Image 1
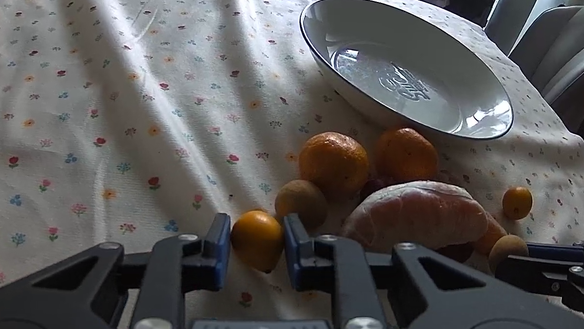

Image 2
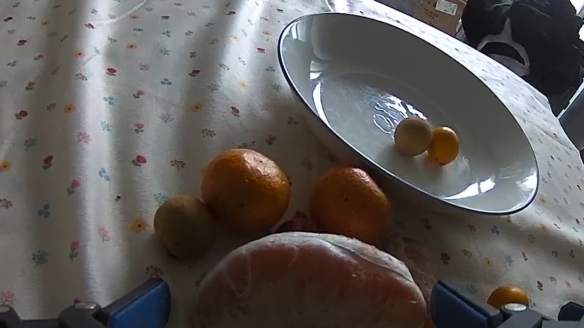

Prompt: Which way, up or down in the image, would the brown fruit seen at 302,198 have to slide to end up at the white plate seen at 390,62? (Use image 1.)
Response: Up.

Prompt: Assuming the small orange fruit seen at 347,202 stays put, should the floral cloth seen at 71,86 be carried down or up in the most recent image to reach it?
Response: Down.

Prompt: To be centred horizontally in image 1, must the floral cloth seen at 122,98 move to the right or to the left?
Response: Right.

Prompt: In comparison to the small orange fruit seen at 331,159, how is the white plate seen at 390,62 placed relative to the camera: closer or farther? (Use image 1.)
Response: Farther.

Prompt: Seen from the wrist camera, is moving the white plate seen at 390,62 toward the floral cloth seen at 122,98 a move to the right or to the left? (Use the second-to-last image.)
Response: Left.

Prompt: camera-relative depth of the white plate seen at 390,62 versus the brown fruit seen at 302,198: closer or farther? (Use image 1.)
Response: Farther.

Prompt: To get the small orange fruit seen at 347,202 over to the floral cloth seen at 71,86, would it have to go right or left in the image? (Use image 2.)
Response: Left.

